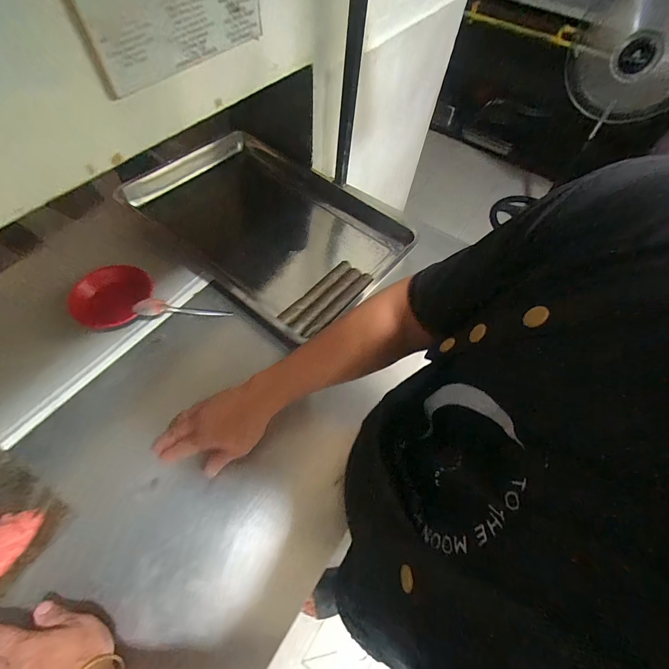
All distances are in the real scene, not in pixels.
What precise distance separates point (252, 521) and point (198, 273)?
1.582 ft

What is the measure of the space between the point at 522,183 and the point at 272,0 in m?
1.934

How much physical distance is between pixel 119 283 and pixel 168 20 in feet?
1.337

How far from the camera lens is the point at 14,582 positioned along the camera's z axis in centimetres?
42.8

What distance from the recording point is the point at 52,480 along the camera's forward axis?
48.3 cm

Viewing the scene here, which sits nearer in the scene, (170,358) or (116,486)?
(116,486)

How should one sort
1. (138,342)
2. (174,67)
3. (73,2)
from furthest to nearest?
(138,342) > (174,67) > (73,2)

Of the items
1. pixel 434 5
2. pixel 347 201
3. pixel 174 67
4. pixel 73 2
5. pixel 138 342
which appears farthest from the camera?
pixel 434 5

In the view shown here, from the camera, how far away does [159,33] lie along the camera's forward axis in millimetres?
410

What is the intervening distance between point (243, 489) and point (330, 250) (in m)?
0.505

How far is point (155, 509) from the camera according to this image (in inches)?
18.85

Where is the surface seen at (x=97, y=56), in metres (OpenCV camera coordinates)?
(-0.269, -0.316, 0.379)

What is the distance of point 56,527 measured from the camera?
1.517 feet

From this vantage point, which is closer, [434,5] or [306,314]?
[306,314]

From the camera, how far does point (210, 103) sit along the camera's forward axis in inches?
20.48

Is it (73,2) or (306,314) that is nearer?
(73,2)

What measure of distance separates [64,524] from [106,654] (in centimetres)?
18.9

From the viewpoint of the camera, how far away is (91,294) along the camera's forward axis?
59.6cm

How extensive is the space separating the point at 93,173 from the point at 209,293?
274 millimetres

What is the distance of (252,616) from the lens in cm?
43.2

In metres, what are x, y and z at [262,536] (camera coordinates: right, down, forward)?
(-0.102, 0.288, 0.475)

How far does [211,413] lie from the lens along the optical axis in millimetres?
440

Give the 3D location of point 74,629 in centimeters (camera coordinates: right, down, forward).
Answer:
(-28.5, 32.3, 36.5)
